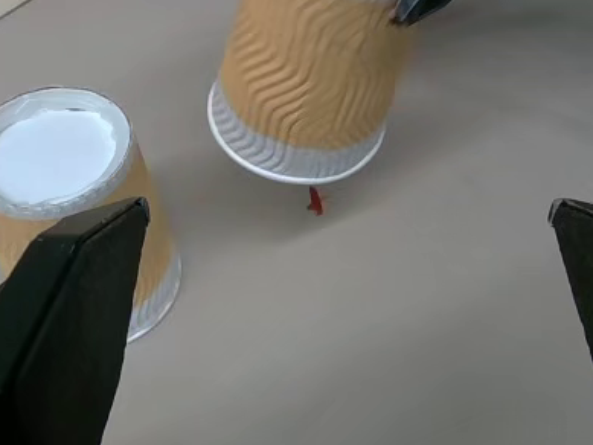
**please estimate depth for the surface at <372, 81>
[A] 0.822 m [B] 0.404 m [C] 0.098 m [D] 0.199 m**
[D] 0.199 m

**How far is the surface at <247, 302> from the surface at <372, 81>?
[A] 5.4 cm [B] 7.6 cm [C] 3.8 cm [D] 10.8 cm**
[D] 10.8 cm

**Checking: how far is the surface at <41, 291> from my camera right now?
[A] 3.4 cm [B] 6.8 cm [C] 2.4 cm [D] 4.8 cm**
[B] 6.8 cm

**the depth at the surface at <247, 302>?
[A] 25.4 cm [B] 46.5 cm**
[A] 25.4 cm

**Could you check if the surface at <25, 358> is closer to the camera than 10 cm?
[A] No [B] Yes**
[B] Yes

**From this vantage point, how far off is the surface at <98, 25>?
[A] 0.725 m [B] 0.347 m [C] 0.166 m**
[B] 0.347 m

